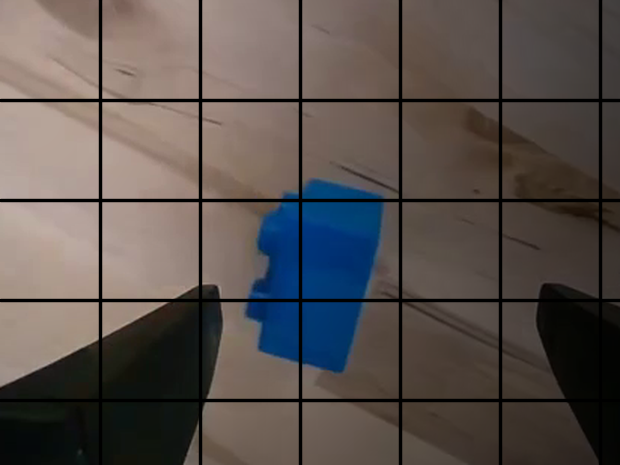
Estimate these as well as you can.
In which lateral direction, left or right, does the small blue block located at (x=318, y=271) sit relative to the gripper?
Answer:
Left
